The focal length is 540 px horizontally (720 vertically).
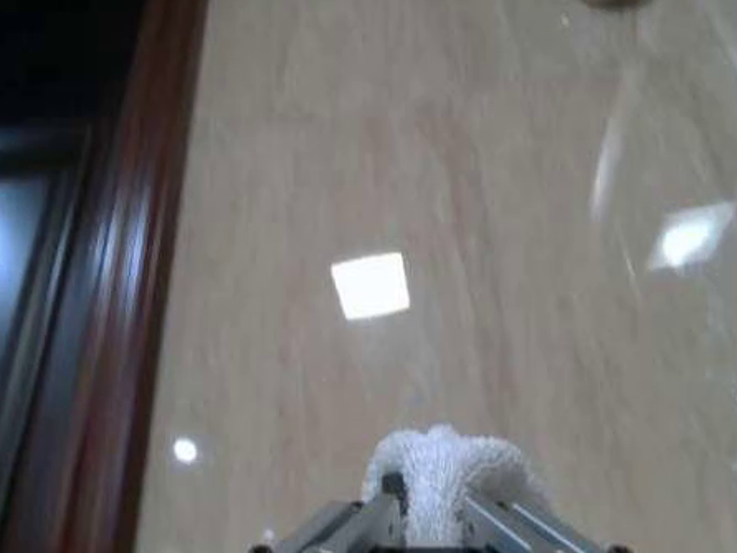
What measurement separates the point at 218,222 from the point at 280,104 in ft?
0.337

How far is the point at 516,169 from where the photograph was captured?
1.281ft

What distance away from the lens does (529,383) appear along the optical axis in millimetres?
315

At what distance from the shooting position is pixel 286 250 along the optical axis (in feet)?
1.329

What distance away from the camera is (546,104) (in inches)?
16.24

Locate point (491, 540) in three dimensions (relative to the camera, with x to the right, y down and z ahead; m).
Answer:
(0.035, 0.056, 0.148)

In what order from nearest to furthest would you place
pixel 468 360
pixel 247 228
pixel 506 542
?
pixel 506 542 → pixel 468 360 → pixel 247 228

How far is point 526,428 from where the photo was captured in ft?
1.007

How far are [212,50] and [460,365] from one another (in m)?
0.345

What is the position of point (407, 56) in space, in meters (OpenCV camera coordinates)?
(0.034, -0.143, 0.475)

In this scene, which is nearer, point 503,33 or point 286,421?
point 286,421

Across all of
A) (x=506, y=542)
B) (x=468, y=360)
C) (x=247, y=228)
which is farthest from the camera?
(x=247, y=228)

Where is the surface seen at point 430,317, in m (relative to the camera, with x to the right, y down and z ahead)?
(0.041, 0.021, 0.354)

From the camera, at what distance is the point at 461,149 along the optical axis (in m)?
0.413

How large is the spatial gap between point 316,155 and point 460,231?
0.439 feet

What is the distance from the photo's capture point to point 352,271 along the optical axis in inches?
15.19

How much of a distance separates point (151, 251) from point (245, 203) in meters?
0.075

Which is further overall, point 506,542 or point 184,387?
point 184,387

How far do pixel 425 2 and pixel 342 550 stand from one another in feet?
1.455

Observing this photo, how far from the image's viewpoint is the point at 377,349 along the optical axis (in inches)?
13.95

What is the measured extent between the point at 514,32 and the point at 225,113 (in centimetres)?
25.5

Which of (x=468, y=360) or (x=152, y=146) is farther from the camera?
(x=152, y=146)

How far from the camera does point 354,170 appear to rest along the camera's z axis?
1.405 ft
